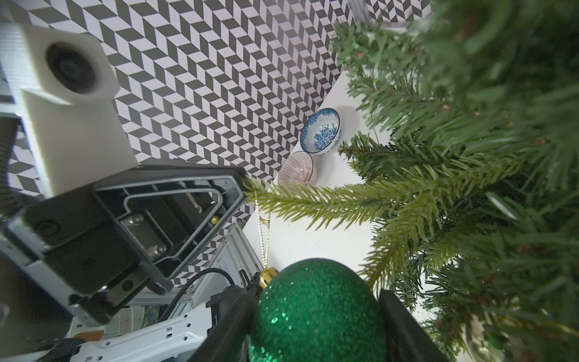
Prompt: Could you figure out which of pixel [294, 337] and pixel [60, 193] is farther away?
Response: Pixel [60, 193].

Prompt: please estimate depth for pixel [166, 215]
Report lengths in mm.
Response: Roughly 125mm.

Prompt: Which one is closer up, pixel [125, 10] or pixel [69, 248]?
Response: Pixel [69, 248].

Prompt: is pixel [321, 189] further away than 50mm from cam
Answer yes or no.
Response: Yes.

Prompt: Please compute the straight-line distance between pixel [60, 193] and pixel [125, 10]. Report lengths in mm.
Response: Roughly 443mm.

